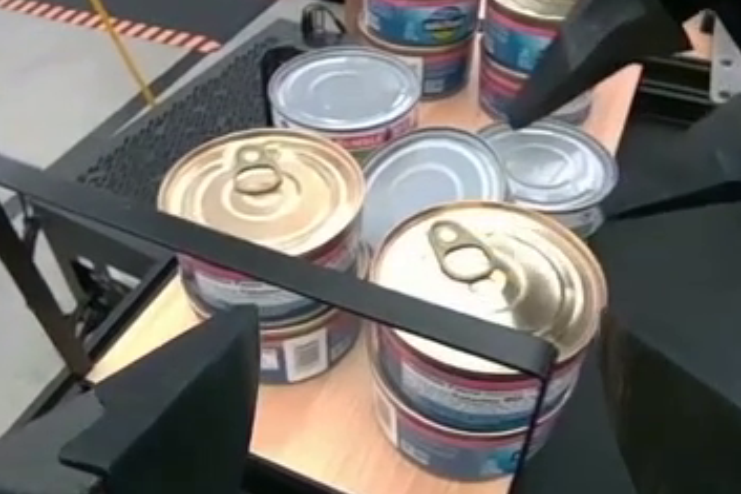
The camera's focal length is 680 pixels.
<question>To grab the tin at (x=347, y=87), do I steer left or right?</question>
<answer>left</answer>
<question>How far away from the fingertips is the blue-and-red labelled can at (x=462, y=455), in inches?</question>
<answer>about 6.6 inches</answer>
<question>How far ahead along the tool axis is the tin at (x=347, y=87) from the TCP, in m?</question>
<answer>about 0.294 metres</answer>
